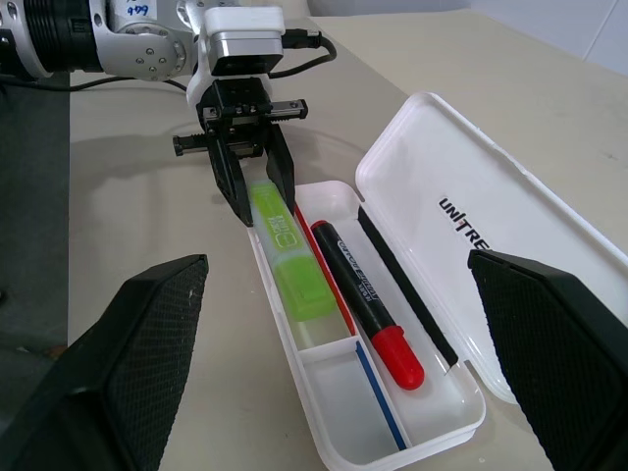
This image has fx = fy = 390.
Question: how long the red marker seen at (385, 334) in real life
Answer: around 125 mm

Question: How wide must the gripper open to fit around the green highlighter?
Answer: around 28 mm

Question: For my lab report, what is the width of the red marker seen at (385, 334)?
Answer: around 17 mm

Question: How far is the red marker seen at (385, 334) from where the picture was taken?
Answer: around 223 mm

